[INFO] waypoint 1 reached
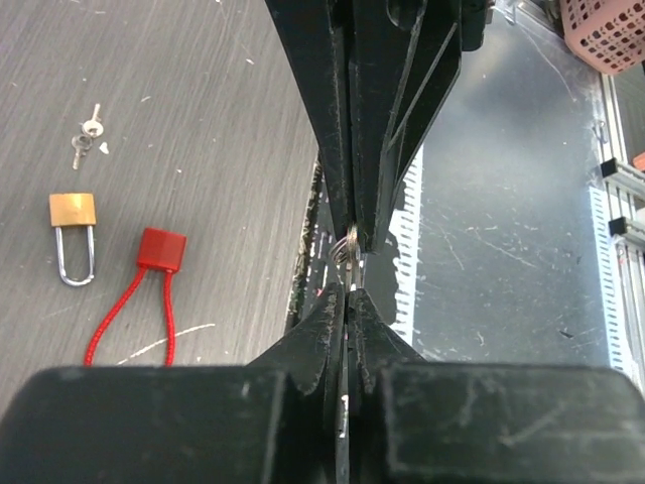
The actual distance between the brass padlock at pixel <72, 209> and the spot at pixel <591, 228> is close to 688 mm.
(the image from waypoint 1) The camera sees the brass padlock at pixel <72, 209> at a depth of 346 mm.
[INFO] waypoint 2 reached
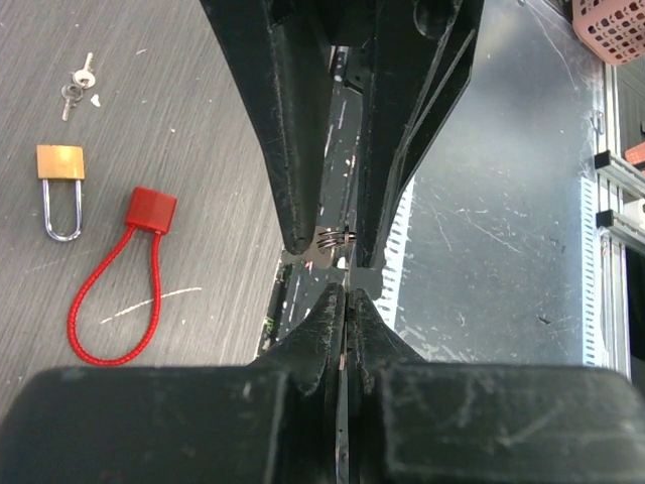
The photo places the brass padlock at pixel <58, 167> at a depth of 336 mm.
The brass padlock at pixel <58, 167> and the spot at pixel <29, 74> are 83 mm apart.
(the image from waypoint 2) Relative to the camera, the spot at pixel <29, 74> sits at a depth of 353 mm.
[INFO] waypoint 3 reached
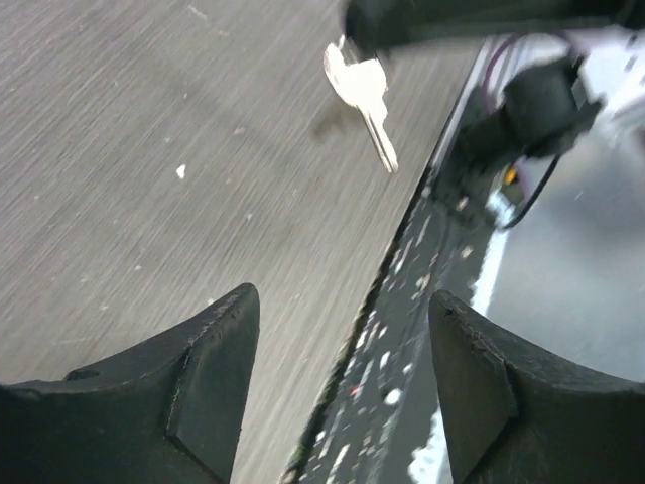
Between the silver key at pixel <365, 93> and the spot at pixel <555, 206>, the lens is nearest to the silver key at pixel <365, 93>.
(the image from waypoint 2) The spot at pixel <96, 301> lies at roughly 341 mm from the camera.
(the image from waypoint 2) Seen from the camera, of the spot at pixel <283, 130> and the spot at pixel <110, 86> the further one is the spot at pixel <110, 86>.
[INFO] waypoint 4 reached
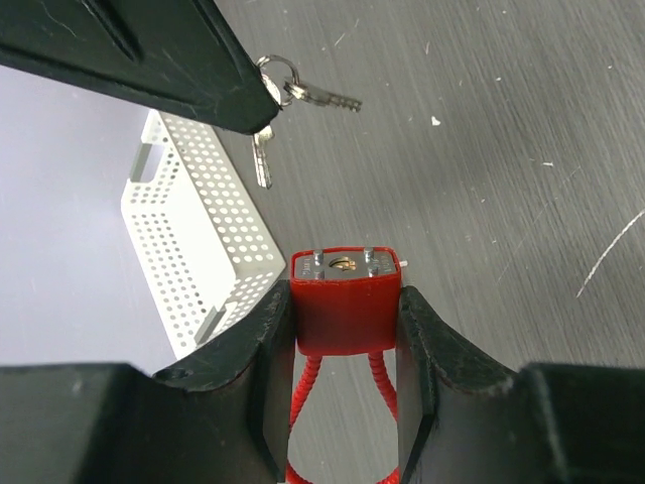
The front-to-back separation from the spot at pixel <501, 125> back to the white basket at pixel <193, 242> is 385 mm.
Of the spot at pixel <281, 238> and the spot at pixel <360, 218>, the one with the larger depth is the spot at pixel <281, 238>.
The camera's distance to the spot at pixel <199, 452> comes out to 56 mm.
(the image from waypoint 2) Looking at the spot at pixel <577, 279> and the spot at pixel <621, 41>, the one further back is the spot at pixel <621, 41>.
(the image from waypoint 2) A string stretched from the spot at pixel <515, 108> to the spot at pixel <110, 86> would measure 547 mm.
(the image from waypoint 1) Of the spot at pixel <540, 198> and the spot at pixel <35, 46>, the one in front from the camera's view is the spot at pixel <35, 46>.
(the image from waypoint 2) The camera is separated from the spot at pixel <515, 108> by 644 mm.
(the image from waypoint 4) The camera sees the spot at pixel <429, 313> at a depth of 112 mm.
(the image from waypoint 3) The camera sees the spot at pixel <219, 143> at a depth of 370 mm.
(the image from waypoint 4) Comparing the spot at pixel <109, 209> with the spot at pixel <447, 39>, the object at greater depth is the spot at pixel <109, 209>.
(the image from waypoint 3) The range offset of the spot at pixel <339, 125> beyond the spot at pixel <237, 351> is 312 mm.
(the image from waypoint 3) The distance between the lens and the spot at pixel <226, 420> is 111 mm.
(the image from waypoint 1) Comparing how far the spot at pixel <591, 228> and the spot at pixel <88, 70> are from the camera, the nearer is the spot at pixel <88, 70>.
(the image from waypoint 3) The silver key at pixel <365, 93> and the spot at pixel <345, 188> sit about 309 mm from each other.
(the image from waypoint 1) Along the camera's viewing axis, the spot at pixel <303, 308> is 417 mm out.
